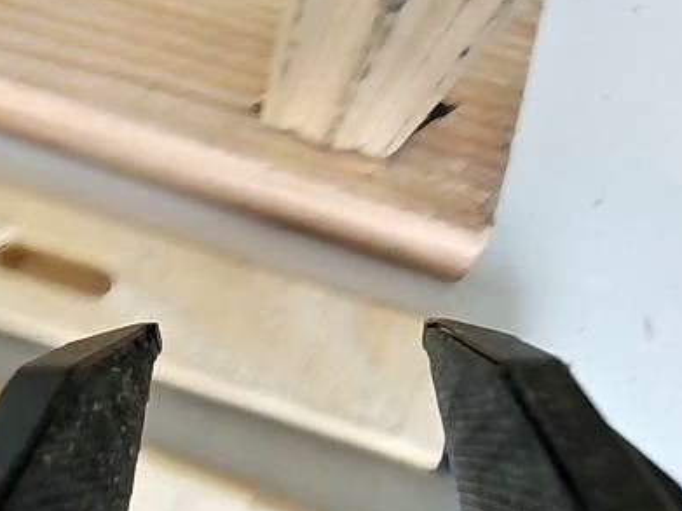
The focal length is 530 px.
Which of the surface at (x=171, y=173) and the surface at (x=210, y=501) is at the front, depth-wise? -> The surface at (x=210, y=501).
Need depth of the surface at (x=246, y=109) from the camera. -> Approximately 151 millimeters.
Compare the depth of the surface at (x=218, y=283) and the surface at (x=311, y=248). Which is farther? -> The surface at (x=311, y=248).
Estimate the camera's range to the surface at (x=25, y=51). -> Approximately 145 millimeters.
